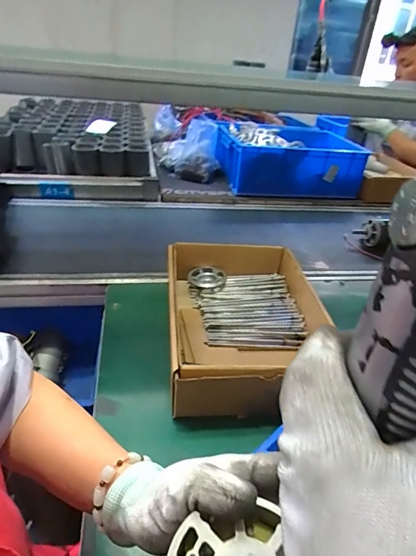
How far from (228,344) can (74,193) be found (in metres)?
0.787

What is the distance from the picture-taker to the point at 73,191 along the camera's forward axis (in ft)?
3.912

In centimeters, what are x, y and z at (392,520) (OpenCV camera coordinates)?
(4.8, 6.3, 10.0)

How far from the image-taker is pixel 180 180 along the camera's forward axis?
1.391m

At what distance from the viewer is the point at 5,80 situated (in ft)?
2.086

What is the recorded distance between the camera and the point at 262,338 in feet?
2.226

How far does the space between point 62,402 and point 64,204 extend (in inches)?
36.94

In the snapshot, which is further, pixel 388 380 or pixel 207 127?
pixel 207 127

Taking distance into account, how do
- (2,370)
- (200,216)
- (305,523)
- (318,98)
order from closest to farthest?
(305,523)
(2,370)
(318,98)
(200,216)

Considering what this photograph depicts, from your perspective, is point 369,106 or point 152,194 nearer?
point 369,106

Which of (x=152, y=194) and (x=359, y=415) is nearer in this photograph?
(x=359, y=415)

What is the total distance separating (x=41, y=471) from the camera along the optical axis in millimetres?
320

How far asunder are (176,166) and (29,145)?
538 mm

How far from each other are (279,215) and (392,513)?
46.17 inches

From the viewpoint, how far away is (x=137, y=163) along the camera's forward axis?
1249 millimetres

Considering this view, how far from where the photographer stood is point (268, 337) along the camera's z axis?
68.1cm

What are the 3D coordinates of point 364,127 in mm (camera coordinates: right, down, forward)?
(666, -640, 1635)

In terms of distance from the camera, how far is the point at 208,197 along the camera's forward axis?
50.47 inches

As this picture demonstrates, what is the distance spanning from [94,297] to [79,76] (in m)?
0.419

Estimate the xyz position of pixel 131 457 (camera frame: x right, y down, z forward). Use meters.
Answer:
(-0.058, 0.135, 0.290)

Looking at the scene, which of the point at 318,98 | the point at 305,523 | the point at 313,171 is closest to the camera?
the point at 305,523

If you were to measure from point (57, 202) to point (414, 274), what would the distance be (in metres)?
1.207

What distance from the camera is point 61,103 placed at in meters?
1.653
